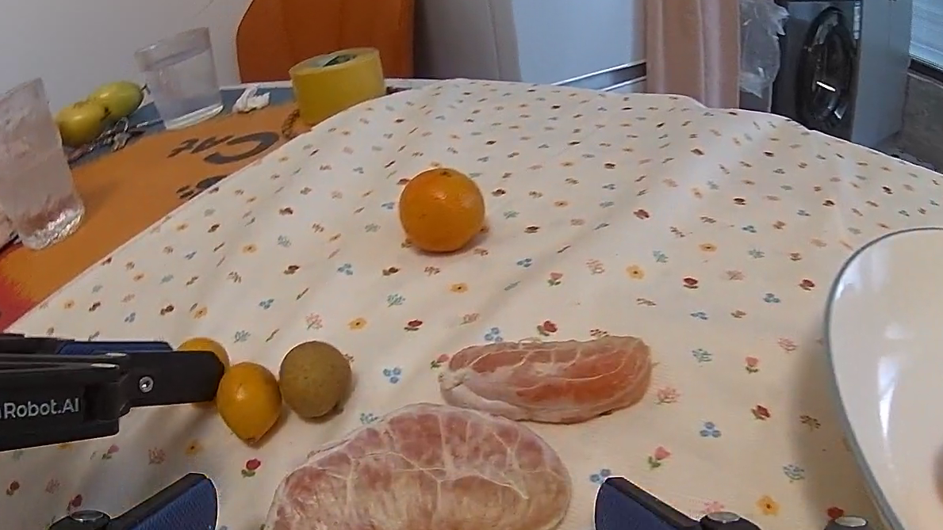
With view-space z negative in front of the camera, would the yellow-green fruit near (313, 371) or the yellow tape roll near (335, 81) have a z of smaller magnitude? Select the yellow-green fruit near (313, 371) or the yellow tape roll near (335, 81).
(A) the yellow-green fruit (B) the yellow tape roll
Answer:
A
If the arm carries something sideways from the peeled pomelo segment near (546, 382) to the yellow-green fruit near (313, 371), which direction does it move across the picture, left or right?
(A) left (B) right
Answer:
A
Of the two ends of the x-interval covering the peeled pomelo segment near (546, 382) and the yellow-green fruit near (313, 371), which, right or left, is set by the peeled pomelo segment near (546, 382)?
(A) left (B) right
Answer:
B
